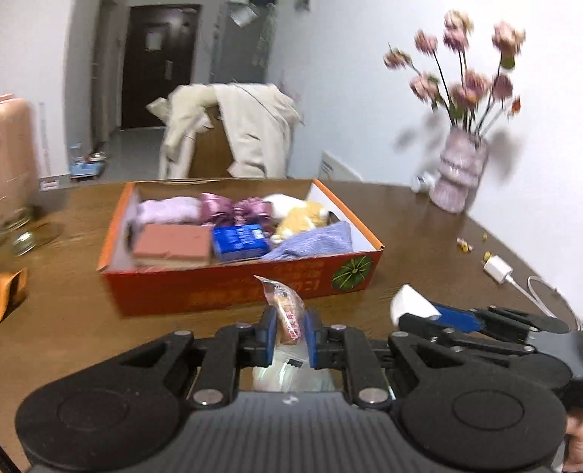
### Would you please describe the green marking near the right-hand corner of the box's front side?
It is a round green marking with a leafy design that spreads out from its centre.

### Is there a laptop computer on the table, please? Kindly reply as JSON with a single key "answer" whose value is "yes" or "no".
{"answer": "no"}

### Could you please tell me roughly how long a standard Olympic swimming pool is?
A standard Olympic swimming pool is 50 metres long.

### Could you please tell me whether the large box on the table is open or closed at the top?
The box is open at the top.

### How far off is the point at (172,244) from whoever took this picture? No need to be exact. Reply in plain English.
The point at (172,244) sits about 0.35 m away.

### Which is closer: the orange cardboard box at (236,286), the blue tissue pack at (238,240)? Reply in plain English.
Looks like the orange cardboard box.

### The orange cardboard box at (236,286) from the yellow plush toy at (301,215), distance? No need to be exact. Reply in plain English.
About 0.17 m, straight-line.

